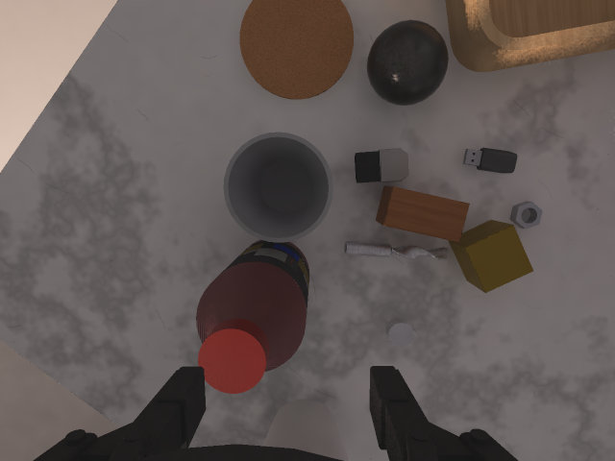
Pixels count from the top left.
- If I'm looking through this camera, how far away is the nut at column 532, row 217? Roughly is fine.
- 13 inches
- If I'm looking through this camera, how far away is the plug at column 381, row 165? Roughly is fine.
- 12 inches
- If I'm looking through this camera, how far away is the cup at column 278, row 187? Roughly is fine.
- 13 inches
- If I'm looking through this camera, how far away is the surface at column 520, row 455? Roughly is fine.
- 14 inches
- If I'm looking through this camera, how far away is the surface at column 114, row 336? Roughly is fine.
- 14 inches
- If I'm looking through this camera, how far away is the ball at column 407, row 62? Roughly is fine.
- 10 inches
